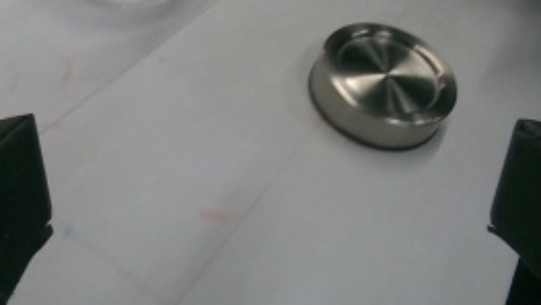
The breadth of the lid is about 67 mm.
